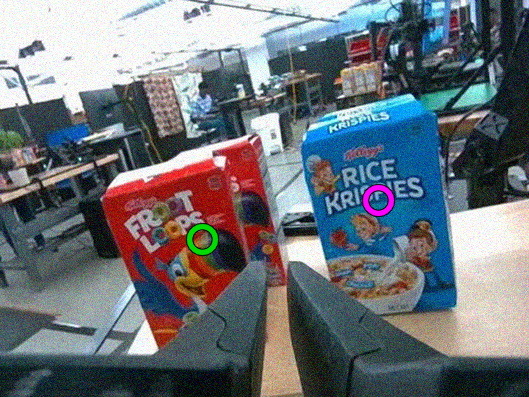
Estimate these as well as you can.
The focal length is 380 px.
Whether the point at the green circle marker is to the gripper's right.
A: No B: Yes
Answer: A
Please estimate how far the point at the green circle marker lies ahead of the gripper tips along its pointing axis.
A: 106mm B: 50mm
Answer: A
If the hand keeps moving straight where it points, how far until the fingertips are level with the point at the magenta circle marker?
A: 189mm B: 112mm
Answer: B
